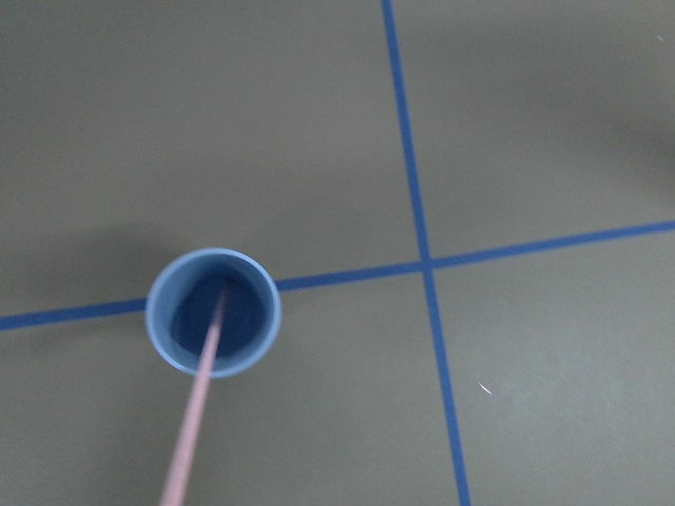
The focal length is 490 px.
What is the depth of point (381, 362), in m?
0.423
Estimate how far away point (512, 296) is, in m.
0.454
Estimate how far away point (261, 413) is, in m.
0.398
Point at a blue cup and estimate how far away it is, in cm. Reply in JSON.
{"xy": [174, 289], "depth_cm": 33.3}
